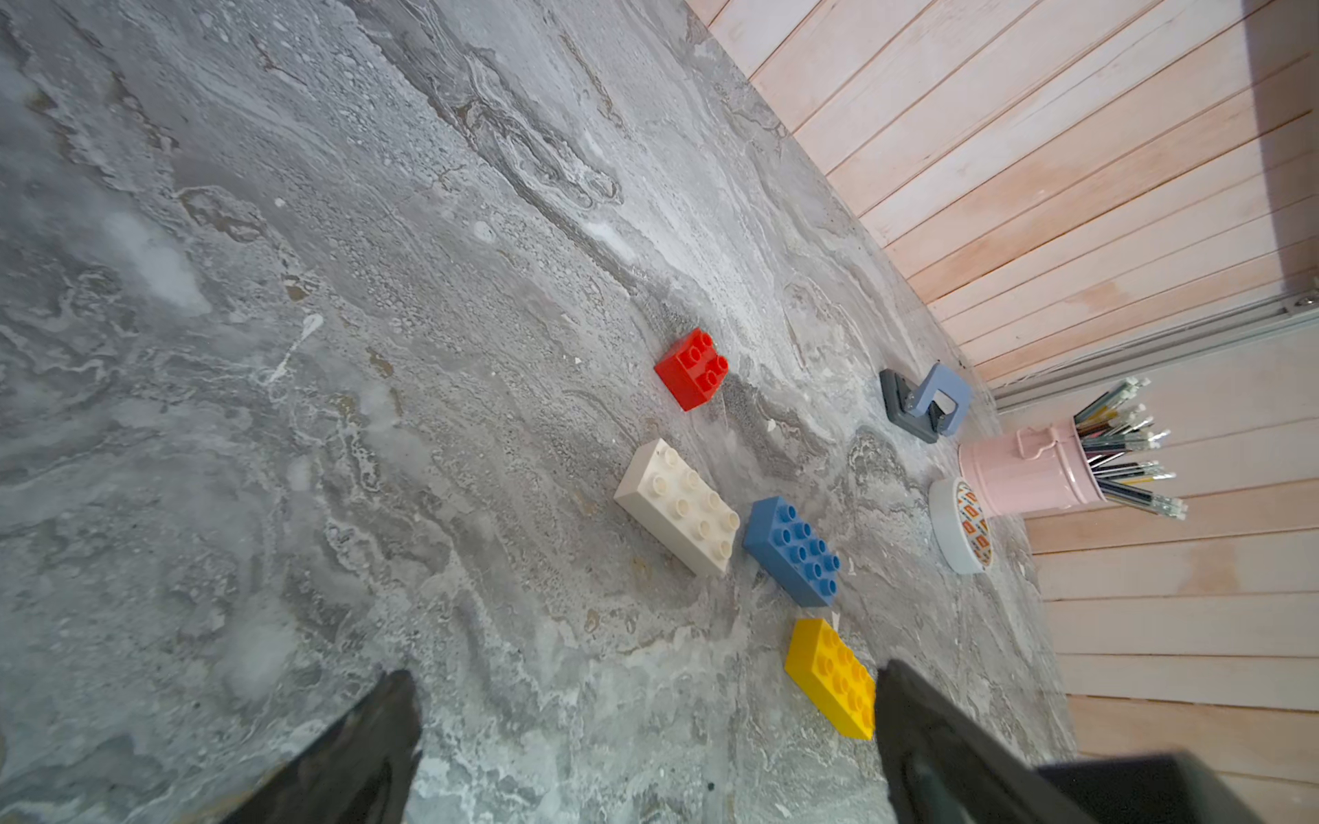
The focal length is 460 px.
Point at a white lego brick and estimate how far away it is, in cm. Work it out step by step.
Position in the image: (666, 496)
Edges: (631, 462), (730, 553)
Span in the image = √((730 − 631)² + (553 − 462)²) = 134 px
Real span ≈ 6.6 cm
Depth = focal length × real span ÷ span in the image = 460 × 6.6 ÷ 134 = 22.7 cm
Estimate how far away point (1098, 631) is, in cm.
63.5
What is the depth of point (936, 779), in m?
0.076
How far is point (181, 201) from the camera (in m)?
0.147
